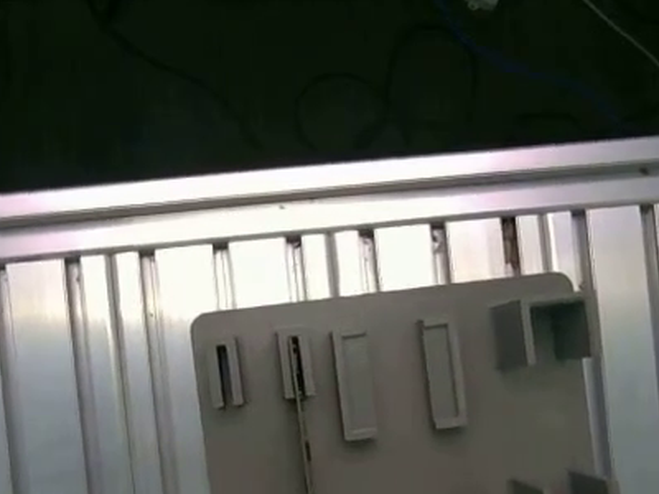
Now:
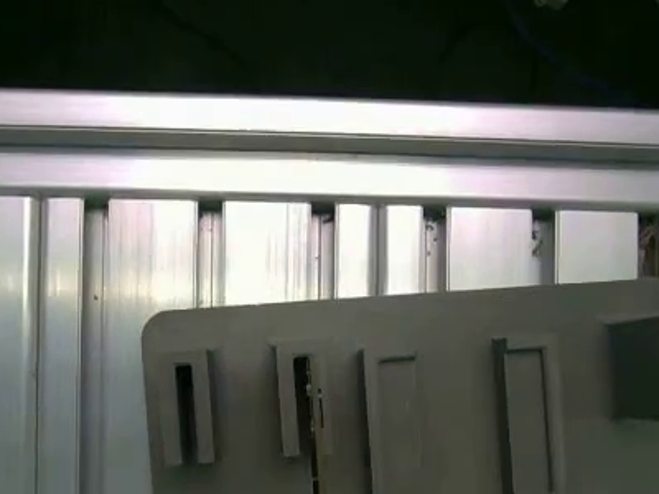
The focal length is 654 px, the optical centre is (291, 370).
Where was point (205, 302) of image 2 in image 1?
[224, 309]
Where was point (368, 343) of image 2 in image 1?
[334, 326]
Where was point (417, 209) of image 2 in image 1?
[354, 233]
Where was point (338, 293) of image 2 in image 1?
[310, 295]
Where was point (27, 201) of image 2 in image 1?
[101, 258]
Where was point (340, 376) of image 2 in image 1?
[318, 348]
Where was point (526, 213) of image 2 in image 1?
[425, 226]
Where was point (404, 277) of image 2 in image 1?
[351, 279]
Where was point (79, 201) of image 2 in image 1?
[135, 253]
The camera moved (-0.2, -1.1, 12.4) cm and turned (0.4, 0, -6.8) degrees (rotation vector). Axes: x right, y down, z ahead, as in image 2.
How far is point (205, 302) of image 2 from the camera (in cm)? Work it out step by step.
Same point in image 1: (224, 309)
Lens distortion: small
With the camera's turn undone = (224, 309) rotated by (-0.4, 0, 6.8) degrees = (231, 306)
Shift in x = 231 − 205 = 26 px
Pixels from centre = 231 − 291 = -60 px
Depth = (focal length × move right − pixels from centre × move ahead) / shift = (654 × (-0.2) − (-60) × 12.4) / 26 = (-130.8 − (-744)) / 26 = 613.2 / 26 = 23.6 cm
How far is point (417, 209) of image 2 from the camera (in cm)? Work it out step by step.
Same point in image 1: (354, 233)
Lens distortion: small
With the camera's turn undone = (354, 233) rotated by (-0.4, 0, 6.8) degrees = (369, 246)
Shift in x = 369 − 417 = -48 px
Pixels from centre = 369 − 291 = 78 px
Depth = (focal length × move right − pixels from centre × move ahead) / shift = (654 × (-0.2) − 78 × 12.4) / (-48) = (-130.8 − 967.2) / (-48) = -1098 / (-48) = 22.9 cm
